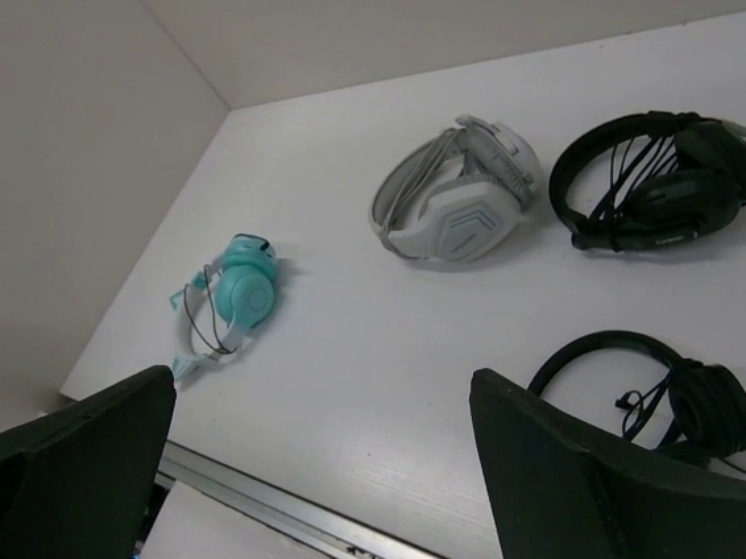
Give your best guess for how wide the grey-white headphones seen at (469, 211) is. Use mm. 186 mm
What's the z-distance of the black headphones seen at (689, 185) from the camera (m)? 0.455 m
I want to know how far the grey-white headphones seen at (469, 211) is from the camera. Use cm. 55.2 cm
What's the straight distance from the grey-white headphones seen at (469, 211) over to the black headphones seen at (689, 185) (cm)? 19.8 cm
